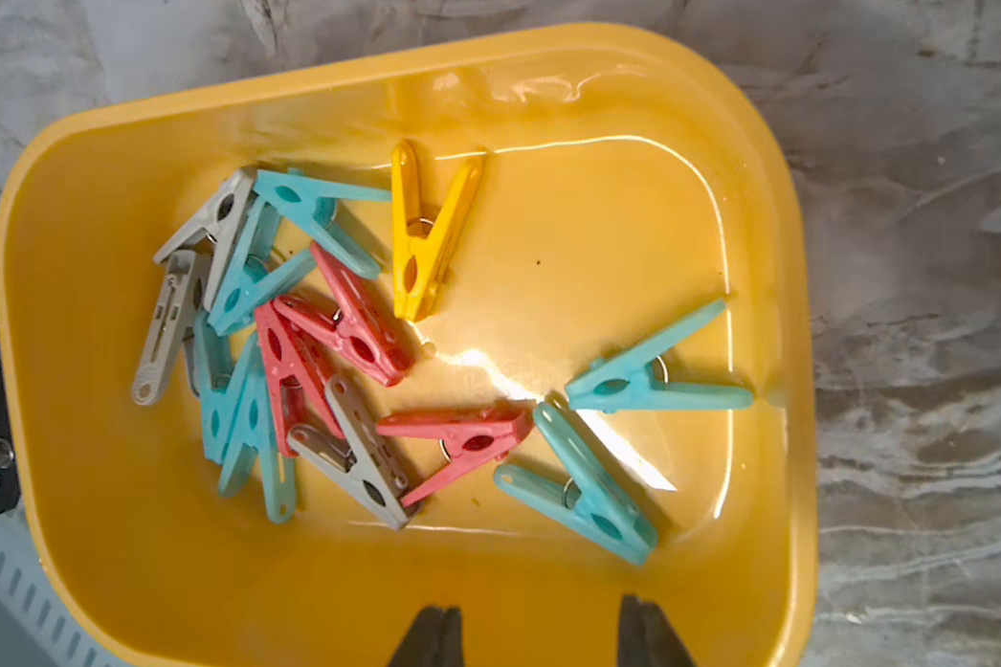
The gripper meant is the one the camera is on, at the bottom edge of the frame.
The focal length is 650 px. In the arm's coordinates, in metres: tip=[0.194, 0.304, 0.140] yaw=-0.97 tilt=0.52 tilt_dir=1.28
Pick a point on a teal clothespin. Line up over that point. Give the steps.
Teal clothespin: pixel (622, 384)
Going straight down, the gripper lands at: (673, 413)
Error right in the picture ≈ -0.014 m
Error up in the picture ≈ 0.010 m
Picture right, in the arm's axes = (cos(yaw), sin(yaw)) = (cos(-0.97), sin(-0.97)) = (0.565, -0.825)
Picture up, in the arm's axes = (-sin(yaw), cos(yaw)) = (0.825, 0.565)
Move = error right × picture right + error up × picture up = -0.014 × (0.565, -0.825) + 0.010 × (0.825, 0.565) = (0.000, 0.017) m
New position = tip + move = (0.194, 0.304) + (0.000, 0.017) = (0.194, 0.321) m
Distance to move = √(0.000² + 0.017²) = 0.017 m
Lined up already (within 0.02 m)? 0.017 < 0.02, so yes
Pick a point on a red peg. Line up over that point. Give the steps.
Red peg: pixel (481, 435)
Going straight down, the gripper lands at: (673, 413)
Error right in the picture ≈ -0.064 m
Error up in the picture ≈ -0.012 m
Picture right, in the arm's axes = (cos(yaw), sin(yaw)) = (cos(-0.97), sin(-0.97)) = (0.565, -0.825)
Picture up, in the arm's axes = (-sin(yaw), cos(yaw)) = (0.825, 0.565)
Move = error right × picture right + error up × picture up = -0.064 × (0.565, -0.825) + (-0.012) × (0.825, 0.565) = (-0.046, 0.046) m
New position = tip + move = (0.194, 0.304) + (-0.046, 0.046) = (0.148, 0.350) m
Distance to move = √((-0.046)² + 0.046²) = 0.065 m
Lined up already (within 0.02 m)? 0.065 ≥ 0.02, so no
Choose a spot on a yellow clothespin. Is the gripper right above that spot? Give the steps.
Yellow clothespin: pixel (424, 240)
Going straight down, the gripper lands at: (673, 413)
Error right in the picture ≈ -0.081 m
Error up in the picture ≈ 0.052 m
Picture right, in the arm's axes = (cos(yaw), sin(yaw)) = (cos(-0.97), sin(-0.97)) = (0.565, -0.825)
Picture up, in the arm's axes = (-sin(yaw), cos(yaw)) = (0.825, 0.565)
Move = error right × picture right + error up × picture up = -0.081 × (0.565, -0.825) + 0.052 × (0.825, 0.565) = (-0.003, 0.096) m
New position = tip + move = (0.194, 0.304) + (-0.003, 0.096) = (0.191, 0.400) m
Distance to move = √((-0.003)² + 0.096²) = 0.096 m
Lined up (within 0.02 m)? 0.096 ≥ 0.02, so no
